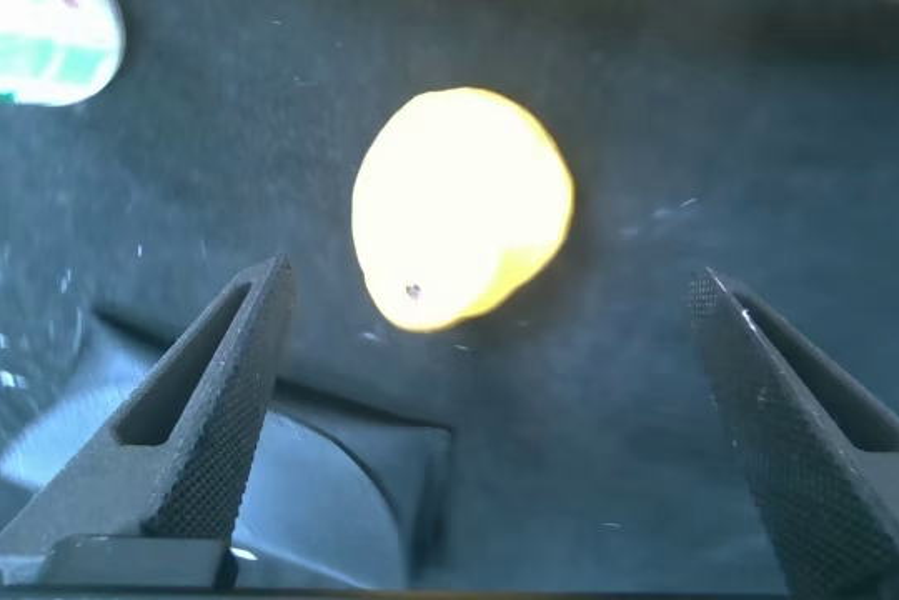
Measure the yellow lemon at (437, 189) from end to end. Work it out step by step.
Real size ≈ 6.1 cm
Endpoints: (384, 125), (518, 287)
Size in the image = √((518 - 384)² + (287 - 125)²) = 210 px
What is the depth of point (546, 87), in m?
0.18
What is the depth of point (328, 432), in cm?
21.2
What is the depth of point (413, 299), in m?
0.13
